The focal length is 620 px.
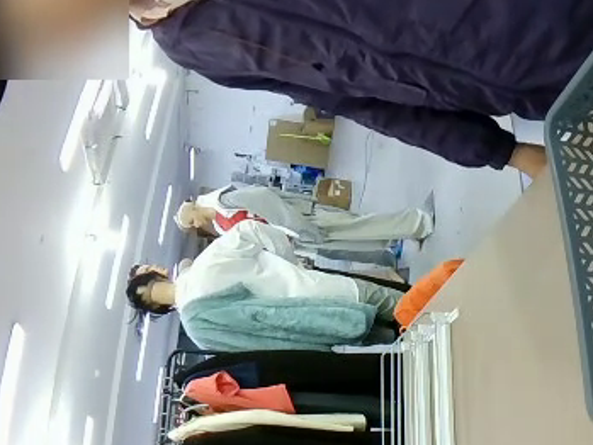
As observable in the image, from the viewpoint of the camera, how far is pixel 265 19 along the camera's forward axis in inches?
26.00

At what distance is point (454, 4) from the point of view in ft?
1.971

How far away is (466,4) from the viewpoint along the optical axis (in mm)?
597

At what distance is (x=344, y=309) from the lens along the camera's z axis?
1.700 m

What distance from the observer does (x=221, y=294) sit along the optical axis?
172.6cm

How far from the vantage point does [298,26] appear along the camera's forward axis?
0.660m

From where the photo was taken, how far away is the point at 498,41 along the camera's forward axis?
62.4 cm

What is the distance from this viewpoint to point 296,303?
67.00 inches
